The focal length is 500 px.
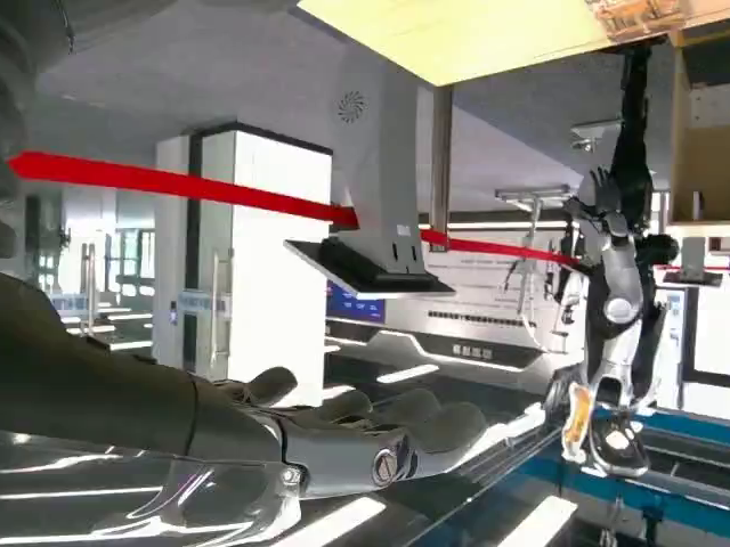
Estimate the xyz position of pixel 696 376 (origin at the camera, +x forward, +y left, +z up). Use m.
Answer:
(6.820, -4.536, -1.418)

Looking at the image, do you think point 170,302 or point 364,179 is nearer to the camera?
point 364,179

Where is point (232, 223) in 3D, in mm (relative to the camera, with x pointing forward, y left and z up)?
(3289, 893, 332)

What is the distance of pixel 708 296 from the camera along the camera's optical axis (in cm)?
671.8

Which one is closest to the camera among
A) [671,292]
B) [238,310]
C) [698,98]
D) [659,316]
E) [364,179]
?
[364,179]

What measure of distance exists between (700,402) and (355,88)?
291.72 inches

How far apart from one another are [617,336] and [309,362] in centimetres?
269.3

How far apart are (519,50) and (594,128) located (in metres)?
3.11

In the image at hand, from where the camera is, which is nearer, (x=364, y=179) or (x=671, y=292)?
(x=364, y=179)

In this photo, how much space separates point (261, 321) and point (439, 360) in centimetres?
520.8

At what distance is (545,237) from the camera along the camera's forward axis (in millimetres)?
6999

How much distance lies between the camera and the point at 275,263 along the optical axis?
359.0 centimetres

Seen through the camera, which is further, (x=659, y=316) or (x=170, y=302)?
(x=170, y=302)

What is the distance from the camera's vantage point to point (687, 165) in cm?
228.7

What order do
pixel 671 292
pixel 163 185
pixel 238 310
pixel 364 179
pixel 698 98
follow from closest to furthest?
pixel 163 185, pixel 364 179, pixel 698 98, pixel 238 310, pixel 671 292

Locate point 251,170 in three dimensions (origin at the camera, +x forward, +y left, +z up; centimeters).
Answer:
(341.2, 79.1, 71.6)

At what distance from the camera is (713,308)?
21.902 ft

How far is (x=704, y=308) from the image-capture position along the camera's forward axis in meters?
6.74

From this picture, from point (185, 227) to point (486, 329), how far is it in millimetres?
5300

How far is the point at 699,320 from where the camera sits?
22.252 feet

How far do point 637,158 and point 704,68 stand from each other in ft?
2.99

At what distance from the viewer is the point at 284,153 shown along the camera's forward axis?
3641mm

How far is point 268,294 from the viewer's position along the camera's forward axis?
355.1cm
